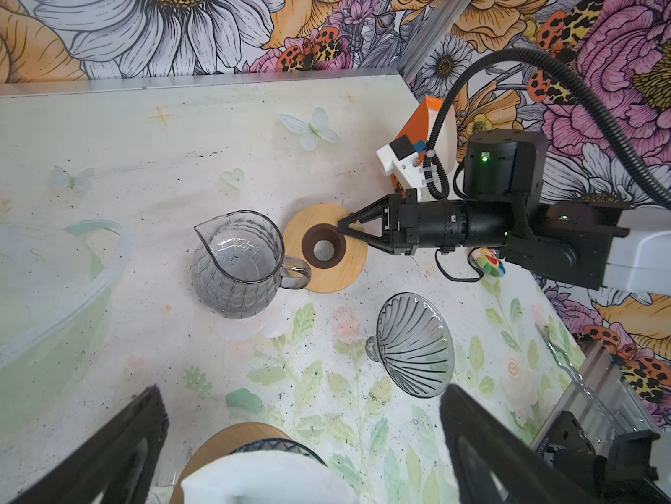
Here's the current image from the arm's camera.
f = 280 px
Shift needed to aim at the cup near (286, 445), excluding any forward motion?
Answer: left 0.8 centimeters, down 6.9 centimeters
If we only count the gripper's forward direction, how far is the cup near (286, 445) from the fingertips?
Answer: approximately 2.7 centimeters
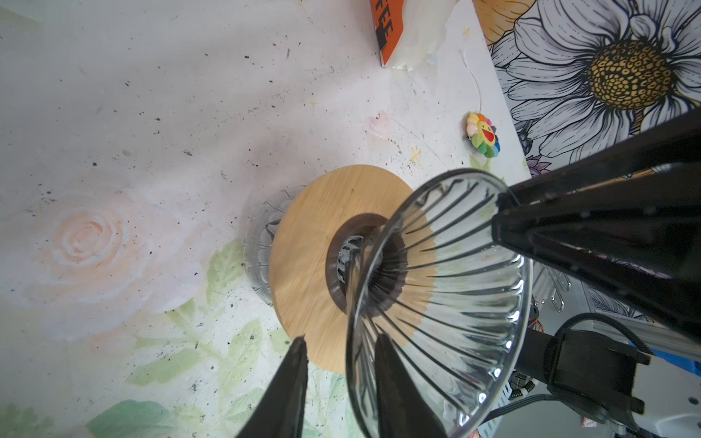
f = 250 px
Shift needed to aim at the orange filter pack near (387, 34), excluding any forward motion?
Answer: right 5.7 centimeters, up 13.0 centimeters
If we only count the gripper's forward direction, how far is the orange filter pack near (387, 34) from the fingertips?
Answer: approximately 27.9 centimeters
